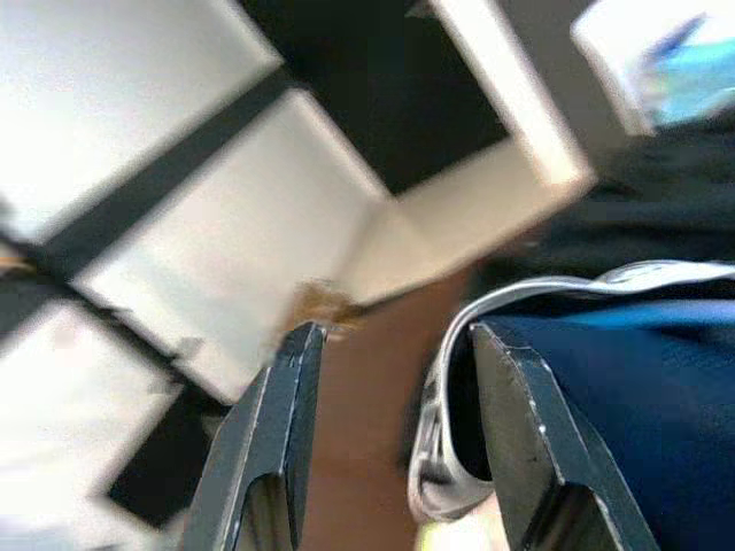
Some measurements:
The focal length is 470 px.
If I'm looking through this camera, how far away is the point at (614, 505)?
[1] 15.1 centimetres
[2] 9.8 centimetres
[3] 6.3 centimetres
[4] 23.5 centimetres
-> [3]
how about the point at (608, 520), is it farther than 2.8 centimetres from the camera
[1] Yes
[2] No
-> [1]
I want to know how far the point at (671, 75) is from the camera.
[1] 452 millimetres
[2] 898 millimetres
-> [2]
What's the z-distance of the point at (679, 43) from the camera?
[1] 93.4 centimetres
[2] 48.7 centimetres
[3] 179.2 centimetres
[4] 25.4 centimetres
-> [1]
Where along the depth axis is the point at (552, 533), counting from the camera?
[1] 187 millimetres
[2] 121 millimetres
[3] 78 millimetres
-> [3]
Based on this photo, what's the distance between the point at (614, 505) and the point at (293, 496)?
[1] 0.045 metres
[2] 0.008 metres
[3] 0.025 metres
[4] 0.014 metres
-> [1]
